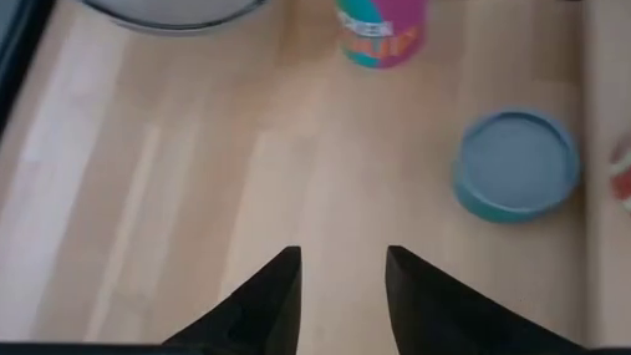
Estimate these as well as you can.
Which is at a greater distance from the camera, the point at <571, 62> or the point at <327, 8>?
point at <327, 8>

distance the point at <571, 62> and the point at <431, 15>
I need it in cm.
10.1

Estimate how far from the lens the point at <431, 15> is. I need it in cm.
30.7

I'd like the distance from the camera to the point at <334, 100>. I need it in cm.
30.0

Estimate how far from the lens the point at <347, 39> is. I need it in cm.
28.6

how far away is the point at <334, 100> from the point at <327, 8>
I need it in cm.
8.4

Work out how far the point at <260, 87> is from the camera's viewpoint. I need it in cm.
31.5

